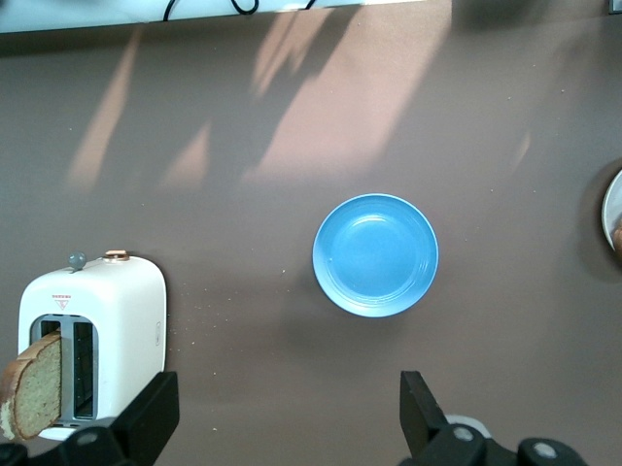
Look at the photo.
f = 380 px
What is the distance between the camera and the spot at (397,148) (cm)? 61.1 centimeters
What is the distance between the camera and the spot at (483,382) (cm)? 63.6 centimeters
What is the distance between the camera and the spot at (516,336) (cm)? 62.9 centimeters
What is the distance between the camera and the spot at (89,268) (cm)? 50.7 centimeters
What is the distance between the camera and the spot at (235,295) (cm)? 63.3 centimeters
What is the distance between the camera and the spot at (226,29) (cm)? 60.1 centimeters
